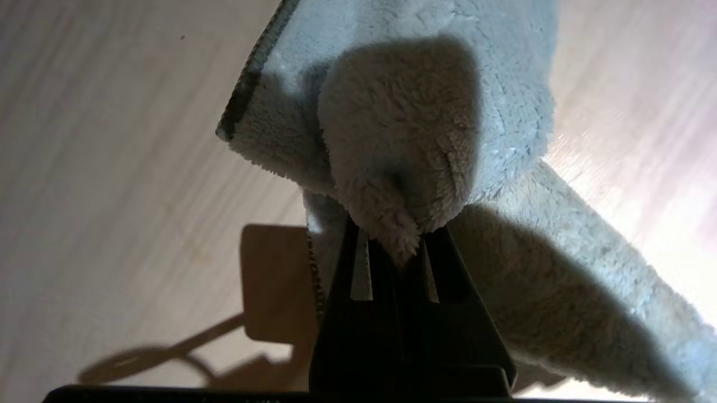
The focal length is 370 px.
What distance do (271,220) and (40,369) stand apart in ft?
0.50

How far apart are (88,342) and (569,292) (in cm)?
22.5

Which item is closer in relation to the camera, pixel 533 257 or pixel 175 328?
pixel 533 257

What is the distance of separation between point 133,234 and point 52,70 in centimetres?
8.6

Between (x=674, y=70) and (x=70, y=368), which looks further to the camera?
(x=70, y=368)

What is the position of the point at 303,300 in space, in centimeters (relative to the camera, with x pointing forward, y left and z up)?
(16.4, 2.6, -4.2)

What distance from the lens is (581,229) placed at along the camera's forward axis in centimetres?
14.3

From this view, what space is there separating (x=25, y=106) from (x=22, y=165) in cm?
2.9

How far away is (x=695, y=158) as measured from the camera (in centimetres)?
14.1

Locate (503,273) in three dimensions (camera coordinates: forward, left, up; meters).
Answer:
(0.140, -0.055, -0.026)

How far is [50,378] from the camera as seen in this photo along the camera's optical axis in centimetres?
19.0

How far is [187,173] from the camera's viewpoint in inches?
6.54

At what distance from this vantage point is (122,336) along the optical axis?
179 millimetres

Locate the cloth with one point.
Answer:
(403, 145)

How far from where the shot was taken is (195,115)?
0.534 ft

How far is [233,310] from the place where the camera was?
0.17 m

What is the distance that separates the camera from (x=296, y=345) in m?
0.17

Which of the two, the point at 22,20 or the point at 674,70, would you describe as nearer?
the point at 674,70
